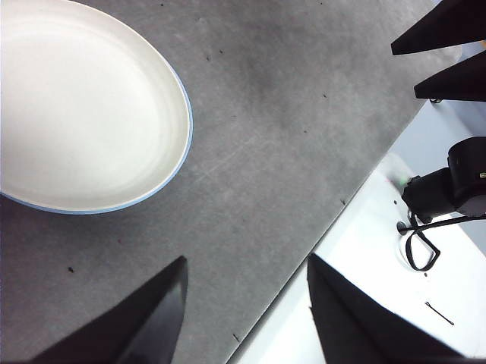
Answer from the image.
The arm's lateral step to align the jaws with the white plate at (83,107) is 152 mm to the left.
For the fingers to point right at the white plate at (83,107), the wrist-cam view says move up.
